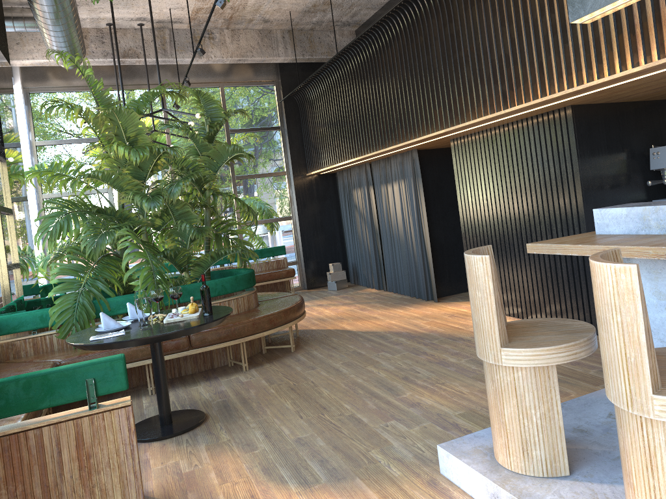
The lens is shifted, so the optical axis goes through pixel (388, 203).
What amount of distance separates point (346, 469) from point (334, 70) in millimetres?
6387

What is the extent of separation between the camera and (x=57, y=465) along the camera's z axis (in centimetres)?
253

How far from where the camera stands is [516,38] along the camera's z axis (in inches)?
188

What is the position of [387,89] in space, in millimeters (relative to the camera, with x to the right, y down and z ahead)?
(-12, -1406, 7152)

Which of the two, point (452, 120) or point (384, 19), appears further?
point (384, 19)

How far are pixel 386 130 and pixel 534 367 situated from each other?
5081 mm

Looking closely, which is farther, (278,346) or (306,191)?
(306,191)

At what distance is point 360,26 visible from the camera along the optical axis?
9930 mm

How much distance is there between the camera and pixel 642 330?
1.76m

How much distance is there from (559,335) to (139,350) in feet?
12.2

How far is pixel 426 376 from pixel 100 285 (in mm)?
3064

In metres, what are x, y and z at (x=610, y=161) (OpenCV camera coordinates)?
(1.99, -0.38, 5.18)

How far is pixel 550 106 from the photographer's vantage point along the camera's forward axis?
491 centimetres

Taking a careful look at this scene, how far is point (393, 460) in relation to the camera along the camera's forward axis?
3.13 metres

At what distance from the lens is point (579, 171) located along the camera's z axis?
5.02 meters

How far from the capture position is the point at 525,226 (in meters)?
5.78

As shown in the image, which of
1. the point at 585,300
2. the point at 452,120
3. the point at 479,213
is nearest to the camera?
the point at 585,300

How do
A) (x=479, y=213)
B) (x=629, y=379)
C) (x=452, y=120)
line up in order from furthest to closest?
(x=479, y=213) > (x=452, y=120) > (x=629, y=379)

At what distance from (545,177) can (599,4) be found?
2.42m

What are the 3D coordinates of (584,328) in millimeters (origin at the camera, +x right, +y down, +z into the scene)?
(893, 569, 2624)

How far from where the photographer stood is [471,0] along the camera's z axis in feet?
17.4

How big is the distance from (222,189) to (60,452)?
7657mm
